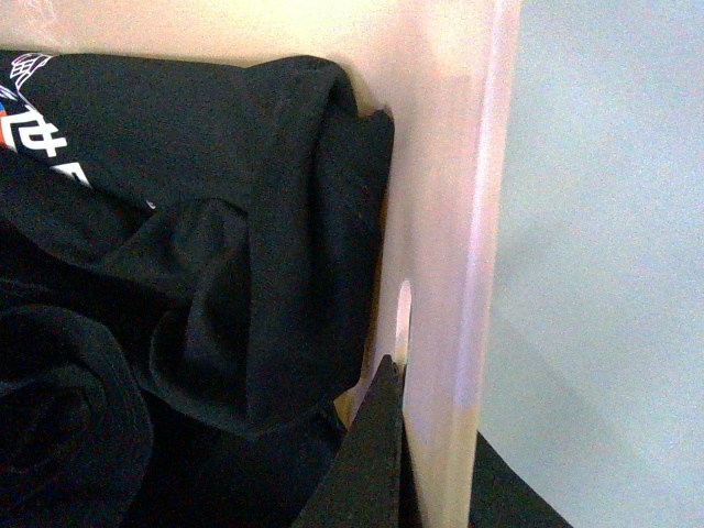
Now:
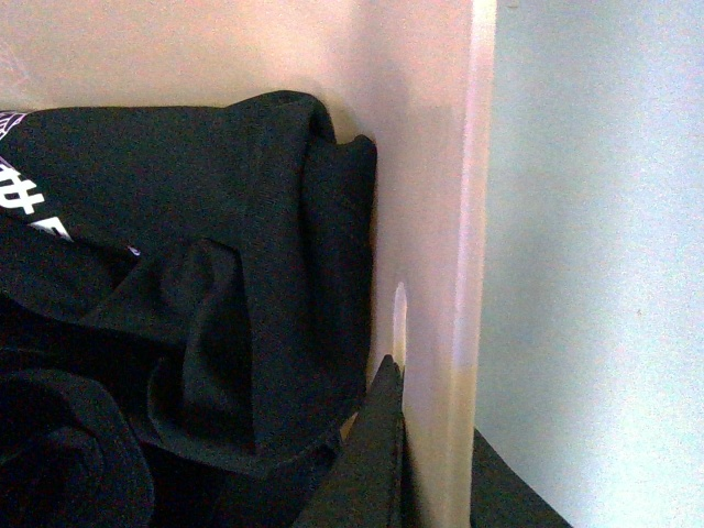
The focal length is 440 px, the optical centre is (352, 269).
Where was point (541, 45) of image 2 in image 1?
out of view
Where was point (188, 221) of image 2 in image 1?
moved
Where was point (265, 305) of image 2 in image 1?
moved
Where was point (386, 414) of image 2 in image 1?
on the gripper
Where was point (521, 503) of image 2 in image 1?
on the gripper
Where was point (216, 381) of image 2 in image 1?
moved
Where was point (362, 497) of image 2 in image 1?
on the gripper
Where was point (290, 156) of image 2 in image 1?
moved
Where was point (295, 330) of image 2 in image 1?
moved
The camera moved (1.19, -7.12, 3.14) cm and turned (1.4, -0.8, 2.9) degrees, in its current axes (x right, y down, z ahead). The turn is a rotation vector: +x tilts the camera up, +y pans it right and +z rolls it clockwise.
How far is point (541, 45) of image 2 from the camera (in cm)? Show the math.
Match in image 1: out of view, so can't triangulate
Depth by eye ≈ 26.5 cm
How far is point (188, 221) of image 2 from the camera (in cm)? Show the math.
Match in image 1: it moved, so can't triangulate
Depth by eye ≈ 19.6 cm
